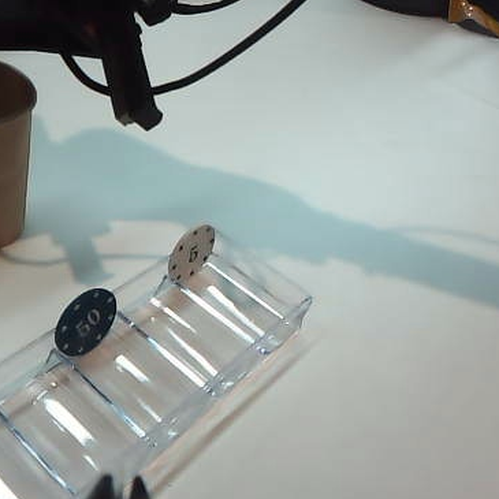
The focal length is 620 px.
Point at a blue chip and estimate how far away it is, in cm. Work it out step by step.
Pixel: (84, 323)
Edge pixels: (62, 350), (110, 293)
Size in pixels = √((110 - 62)² + (350 - 293)²) = 75 px
Physical size ≈ 3.7 cm
Depth = focal length · physical size / size in pixels = 620 · 3.7 / 75 = 30.6 cm
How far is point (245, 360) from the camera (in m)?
0.322
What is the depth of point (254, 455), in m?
0.290
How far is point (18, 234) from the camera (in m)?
0.376
